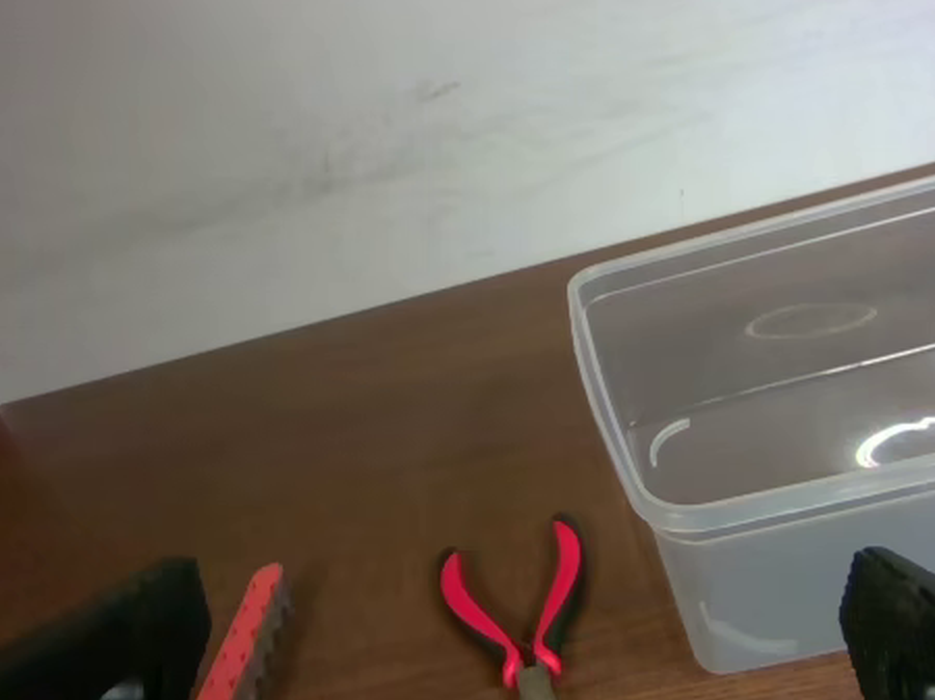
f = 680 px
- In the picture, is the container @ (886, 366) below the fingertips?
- no
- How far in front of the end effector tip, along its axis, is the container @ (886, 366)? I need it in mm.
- 267 mm
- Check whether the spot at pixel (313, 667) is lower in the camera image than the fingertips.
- yes
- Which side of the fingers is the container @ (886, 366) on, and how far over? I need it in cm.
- 20.2 cm right
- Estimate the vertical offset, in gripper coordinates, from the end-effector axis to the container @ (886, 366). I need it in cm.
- 10.4 cm down
